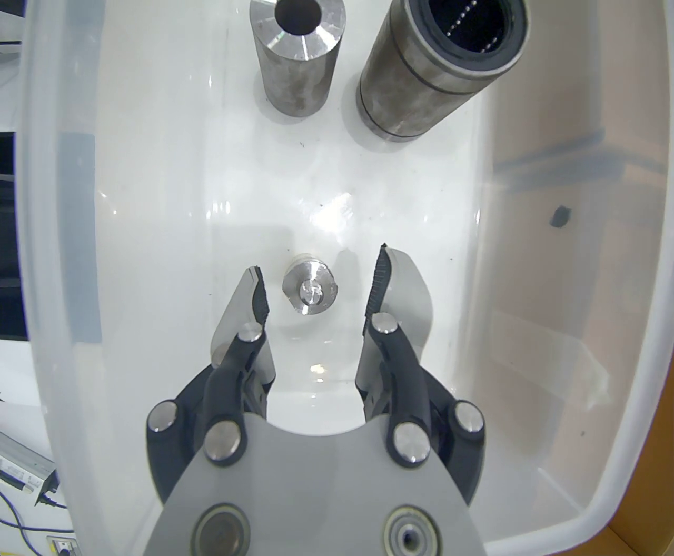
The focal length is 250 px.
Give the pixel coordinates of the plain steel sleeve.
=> (x=297, y=58)
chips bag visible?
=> No
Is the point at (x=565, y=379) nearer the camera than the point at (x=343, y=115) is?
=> Yes
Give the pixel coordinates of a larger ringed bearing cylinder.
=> (x=437, y=69)
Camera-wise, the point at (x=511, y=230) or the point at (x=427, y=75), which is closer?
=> The point at (x=427, y=75)
